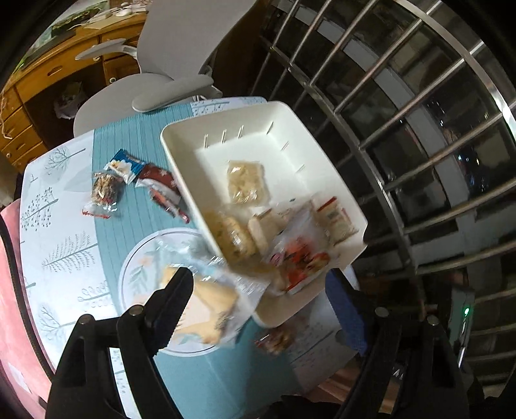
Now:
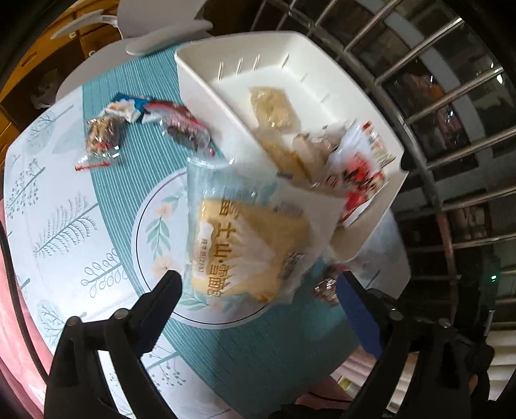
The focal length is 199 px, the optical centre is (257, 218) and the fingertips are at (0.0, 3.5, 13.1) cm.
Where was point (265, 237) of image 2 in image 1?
[204, 299]
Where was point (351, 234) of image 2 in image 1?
[279, 307]
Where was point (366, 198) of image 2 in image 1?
[305, 276]
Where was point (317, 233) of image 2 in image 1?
[245, 303]
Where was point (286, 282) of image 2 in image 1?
[223, 333]
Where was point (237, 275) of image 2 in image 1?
[186, 320]
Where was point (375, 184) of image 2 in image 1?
[314, 264]
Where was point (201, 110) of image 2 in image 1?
[179, 185]
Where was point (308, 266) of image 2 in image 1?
[239, 325]
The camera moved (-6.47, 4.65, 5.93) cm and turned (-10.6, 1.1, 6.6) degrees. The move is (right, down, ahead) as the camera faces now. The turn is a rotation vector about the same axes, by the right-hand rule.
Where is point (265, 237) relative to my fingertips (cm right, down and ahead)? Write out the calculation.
Match in image 1: (204, 299)
Lens distortion: too large to triangulate
Depth ~ 17.4 cm
Right of the camera = (x - centre x) * depth / focal length = (265 - 257) * 17.4 / 199 = 0.7 cm
Down from the camera = (y - centre y) * depth / focal length = (237 - 218) * 17.4 / 199 = 1.7 cm
Offset = (right, down, depth) - fingertips = (0.7, 1.7, 17.4) - (0.0, 3.5, 13.1) = (0.7, -1.8, 4.3) cm
Between the fingers? no
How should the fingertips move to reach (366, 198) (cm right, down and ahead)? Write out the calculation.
Match in image 1: (305, 276)
Lens distortion: too large to triangulate
Depth ~ 21.4 cm
Right of the camera ~ 13.3 cm
Down from the camera ~ -2.4 cm
Offset = (right, down, depth) - fingertips = (13.3, -2.4, 21.4) - (0.0, 3.5, 13.1) = (13.3, -5.9, 8.3) cm
Between the fingers? no
